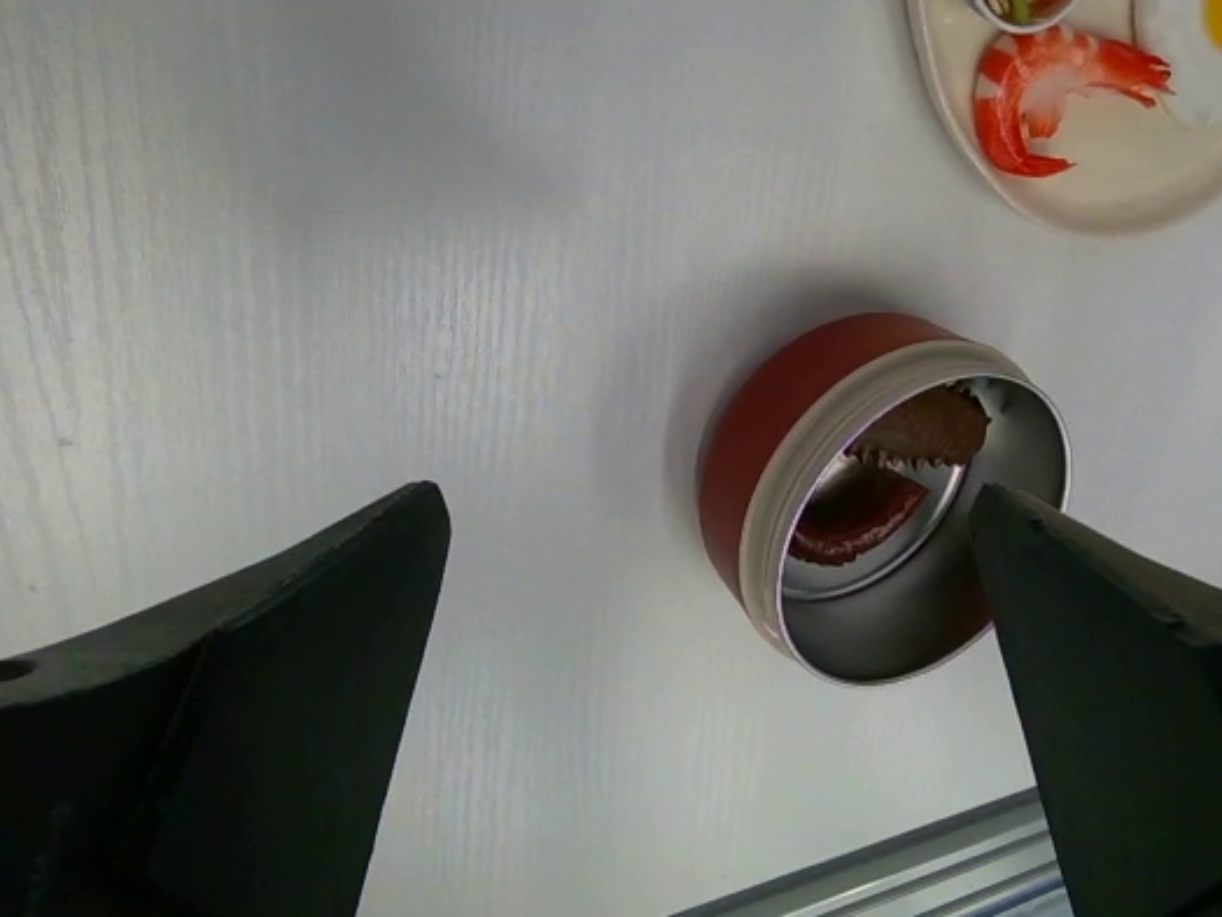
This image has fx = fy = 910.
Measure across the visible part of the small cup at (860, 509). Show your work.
Actual size ~ 10.6 cm
Opposite edges: (776, 647), (965, 341)
Apparent size = sqrt((965 - 776)**2 + (647 - 341)**2) = 360 px
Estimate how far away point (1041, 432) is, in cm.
29.4
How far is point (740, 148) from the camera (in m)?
0.258
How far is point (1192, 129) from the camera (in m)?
0.326
